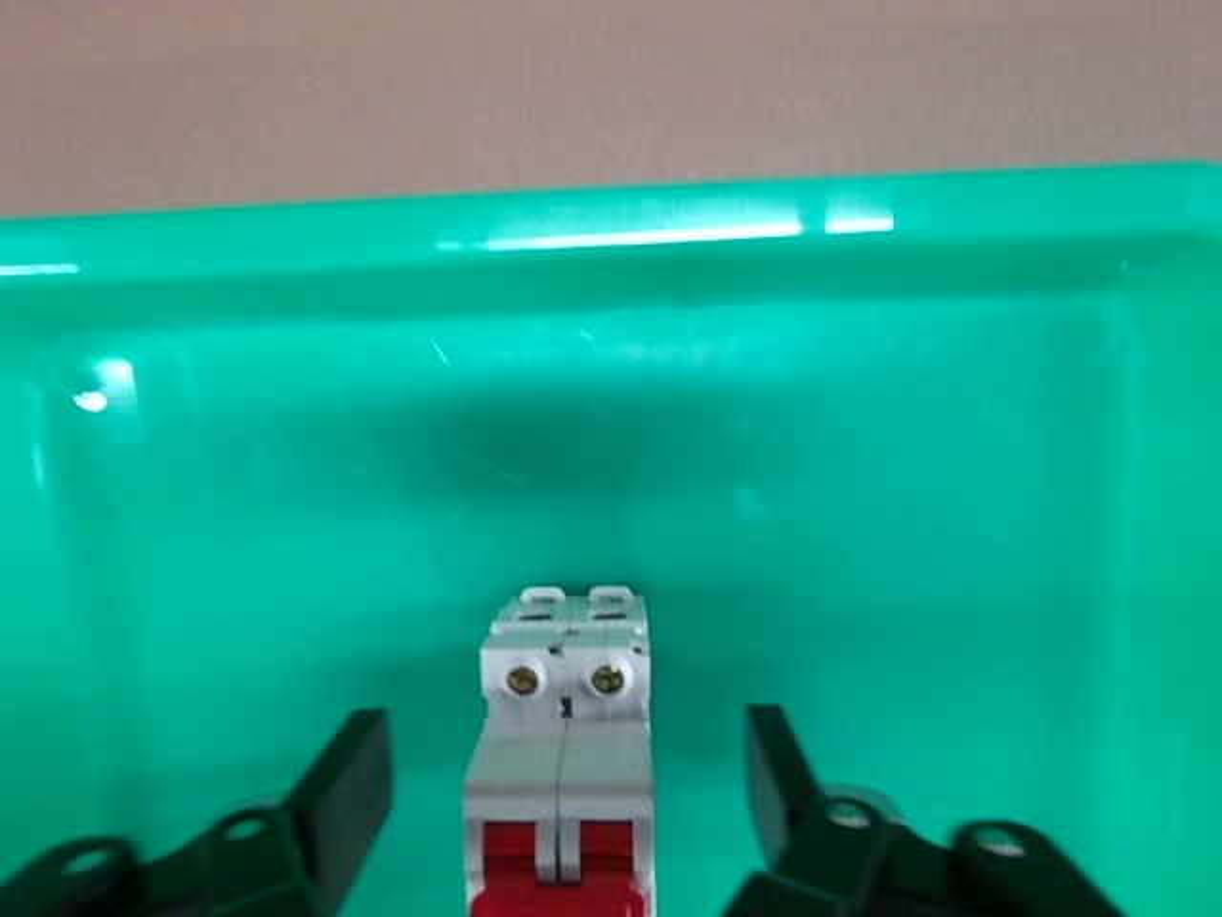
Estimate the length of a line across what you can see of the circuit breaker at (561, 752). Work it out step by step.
True span ≈ 3.4 cm
Edges: (475, 754), (650, 750)
Span in the image = √((650 - 475)² + (754 - 750)²) = 175 px
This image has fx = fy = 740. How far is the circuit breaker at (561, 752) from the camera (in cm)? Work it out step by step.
Distance from the camera = focal length × true span / span in the image = 740 × 3.4 / 175 = 14.4 cm
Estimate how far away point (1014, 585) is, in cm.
19.3
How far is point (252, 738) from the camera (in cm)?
20.3
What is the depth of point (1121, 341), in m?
0.183
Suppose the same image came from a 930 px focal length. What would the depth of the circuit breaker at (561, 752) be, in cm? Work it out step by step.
Distance from the camera = focal length × true span / span in the image = 930 × 3.4 / 175 = 18.1 cm
